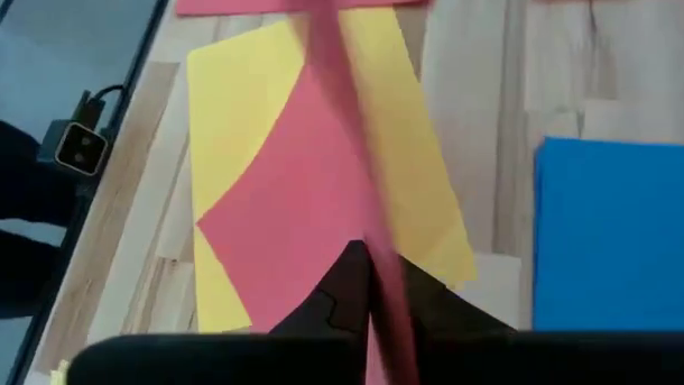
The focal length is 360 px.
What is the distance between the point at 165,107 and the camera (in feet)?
1.292

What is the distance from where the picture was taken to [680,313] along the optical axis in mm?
234

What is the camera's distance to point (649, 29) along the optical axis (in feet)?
0.990

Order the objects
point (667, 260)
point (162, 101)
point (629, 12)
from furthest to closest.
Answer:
point (162, 101)
point (629, 12)
point (667, 260)

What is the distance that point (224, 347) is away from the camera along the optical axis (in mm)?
34

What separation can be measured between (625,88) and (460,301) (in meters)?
0.317

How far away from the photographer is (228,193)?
33.7cm

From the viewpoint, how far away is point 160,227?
1.128 ft

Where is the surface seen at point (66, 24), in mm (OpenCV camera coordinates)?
(-1192, -728, 1566)

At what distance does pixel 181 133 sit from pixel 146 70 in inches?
4.29

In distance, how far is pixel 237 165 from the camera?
34.8 centimetres

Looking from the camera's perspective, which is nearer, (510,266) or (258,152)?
(510,266)

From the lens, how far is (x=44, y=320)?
33.6 centimetres

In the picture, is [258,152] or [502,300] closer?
[502,300]

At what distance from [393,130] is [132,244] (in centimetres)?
26.6

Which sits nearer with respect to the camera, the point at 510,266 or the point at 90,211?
the point at 510,266

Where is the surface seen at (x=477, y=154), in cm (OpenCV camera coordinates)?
(11.0, -3.1, 29.9)

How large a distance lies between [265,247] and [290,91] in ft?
0.514

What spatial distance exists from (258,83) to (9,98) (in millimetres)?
1733

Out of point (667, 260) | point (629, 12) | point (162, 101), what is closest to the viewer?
point (667, 260)

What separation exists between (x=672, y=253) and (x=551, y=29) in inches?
7.98

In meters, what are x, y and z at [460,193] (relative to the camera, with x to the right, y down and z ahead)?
(0.094, 0.001, 0.292)

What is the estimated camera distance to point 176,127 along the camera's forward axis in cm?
38.1
